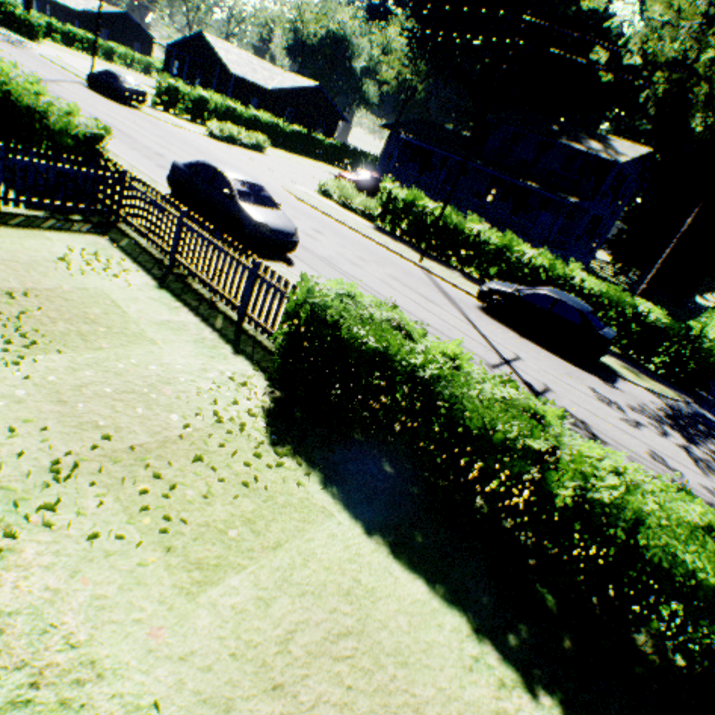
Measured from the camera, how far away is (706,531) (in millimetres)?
5177

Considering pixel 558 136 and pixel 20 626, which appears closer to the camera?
pixel 20 626

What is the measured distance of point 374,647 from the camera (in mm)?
4383

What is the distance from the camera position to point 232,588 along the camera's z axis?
14.3 ft

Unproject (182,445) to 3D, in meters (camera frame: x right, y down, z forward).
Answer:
(-2.12, 1.05, 5.76)

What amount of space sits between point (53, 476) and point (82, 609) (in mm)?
1473

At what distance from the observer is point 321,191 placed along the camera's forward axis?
1105 inches

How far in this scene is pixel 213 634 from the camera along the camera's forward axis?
394cm

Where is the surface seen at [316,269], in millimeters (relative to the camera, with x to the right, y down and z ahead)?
(-1253, -2657, 14624)

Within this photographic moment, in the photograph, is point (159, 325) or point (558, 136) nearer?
point (159, 325)

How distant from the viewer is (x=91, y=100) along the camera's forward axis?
92.0 feet

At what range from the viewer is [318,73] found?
79.4m

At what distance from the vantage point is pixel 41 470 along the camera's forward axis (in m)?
4.69

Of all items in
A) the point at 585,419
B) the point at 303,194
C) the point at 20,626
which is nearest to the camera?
the point at 20,626

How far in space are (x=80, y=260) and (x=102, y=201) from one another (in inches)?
111

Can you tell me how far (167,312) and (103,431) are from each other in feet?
11.8

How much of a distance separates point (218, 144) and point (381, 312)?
29434 mm

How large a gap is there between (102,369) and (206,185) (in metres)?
9.34

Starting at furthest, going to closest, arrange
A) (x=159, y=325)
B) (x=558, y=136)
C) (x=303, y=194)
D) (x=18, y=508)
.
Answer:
(x=558, y=136), (x=303, y=194), (x=159, y=325), (x=18, y=508)

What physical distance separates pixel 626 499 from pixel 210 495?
4400 mm

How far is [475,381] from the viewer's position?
262 inches

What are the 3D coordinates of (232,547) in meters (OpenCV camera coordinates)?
(-1.25, 1.89, 4.74)
